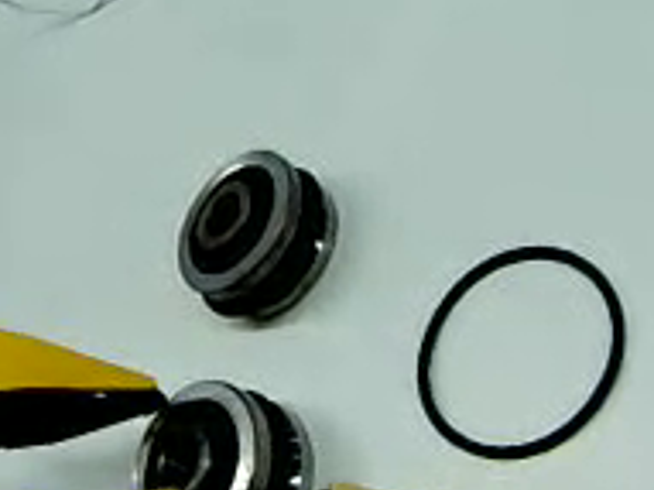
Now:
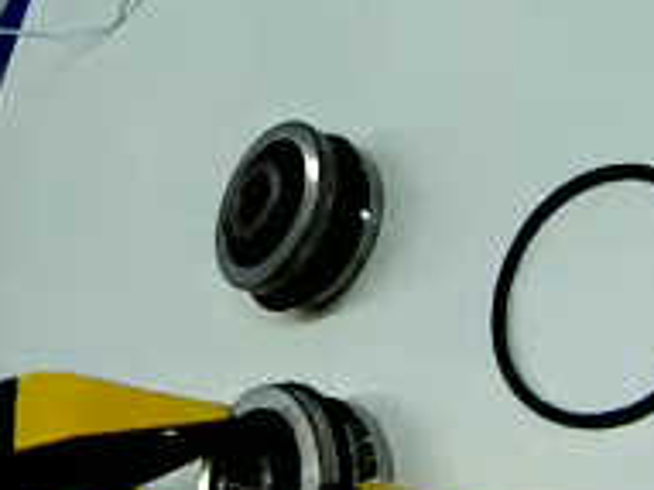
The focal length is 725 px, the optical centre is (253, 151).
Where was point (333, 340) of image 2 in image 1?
[275, 350]
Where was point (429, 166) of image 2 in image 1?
[381, 210]
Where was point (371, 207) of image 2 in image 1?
[325, 239]
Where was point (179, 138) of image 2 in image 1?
[145, 136]
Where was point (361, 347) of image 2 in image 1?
[299, 360]
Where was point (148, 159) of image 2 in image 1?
[111, 149]
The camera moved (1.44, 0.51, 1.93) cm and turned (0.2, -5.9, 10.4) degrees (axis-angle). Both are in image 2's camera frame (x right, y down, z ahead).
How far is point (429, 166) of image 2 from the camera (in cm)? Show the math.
Same point in image 1: (381, 210)
Lens distortion: small
With the camera's turn undone = (381, 210) rotated by (-0.2, 5.9, -10.4) degrees = (468, 182)
Disparity in x = 468 − 429 = 39 px
Pixels from centre = 468 − 253 = 215 px
Depth = (focal length × move right − pixels from centre × move ahead) ÷ disparity = (725 × 1.44 − 215 × 1.93) ÷ 39 = (1044 − 414.95) ÷ 39 = 629.05 ÷ 39 = 16.1 cm
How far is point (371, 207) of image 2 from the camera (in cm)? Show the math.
Same point in image 1: (325, 239)
Lens distortion: small
With the camera's turn undone = (325, 239) rotated by (-0.2, 5.9, -10.4) degrees = (416, 222)
Disparity in x = 416 − 371 = 45 px
Pixels from centre = 416 − 253 = 163 px
Depth = (focal length × move right − pixels from centre × move ahead) ÷ disparity = (725 × 1.44 − 163 × 1.93) ÷ 45 = (1044 − 314.59) ÷ 45 = 729.41 ÷ 45 = 16.2 cm
